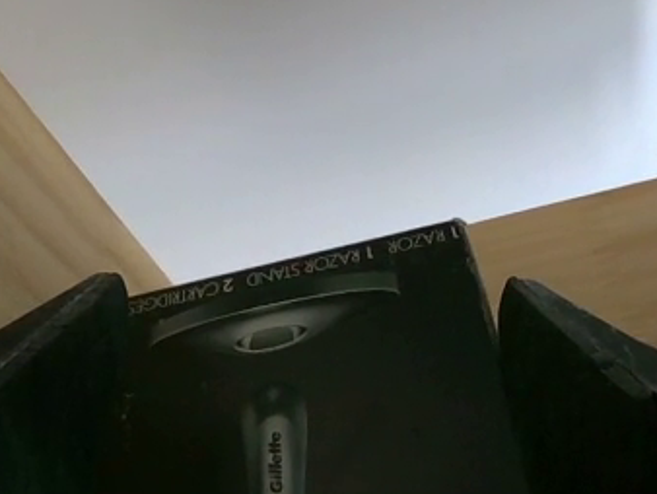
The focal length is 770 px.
Query: Verify: the spot at pixel (576,8) has smaller depth from the camera than the spot at pixel (236,446).
Result: No
Query: Which is closest to the camera between the spot at pixel (560,380) and the spot at pixel (323,347)?
Result: The spot at pixel (560,380)
Query: What depth would a depth sensor at the camera report for the spot at pixel (249,436) in mm?
Result: 160 mm
Query: I'd like to know which is nearer the camera: the spot at pixel (574,364) or the spot at pixel (228,399).
Result: The spot at pixel (574,364)
Query: What distance separates the spot at pixel (560,380) from the spot at pixel (249,436) in mm?
Result: 74 mm
